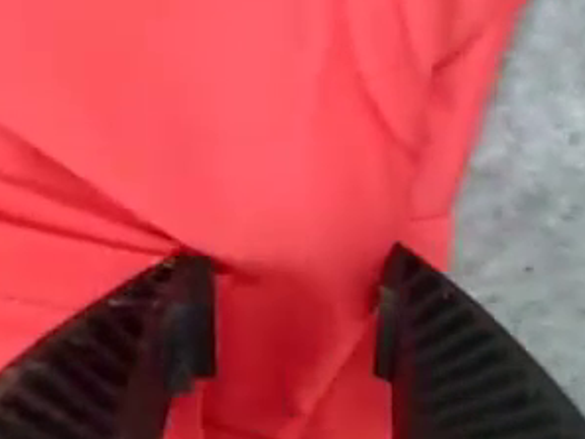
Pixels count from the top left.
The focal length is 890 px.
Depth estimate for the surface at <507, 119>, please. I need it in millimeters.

133 millimeters

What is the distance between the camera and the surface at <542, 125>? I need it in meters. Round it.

0.13 meters

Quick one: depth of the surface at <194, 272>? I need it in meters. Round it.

0.13 meters

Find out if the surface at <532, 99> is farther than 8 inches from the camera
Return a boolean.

false

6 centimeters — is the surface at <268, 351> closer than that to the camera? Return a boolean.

false

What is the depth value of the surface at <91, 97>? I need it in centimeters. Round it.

12 centimeters

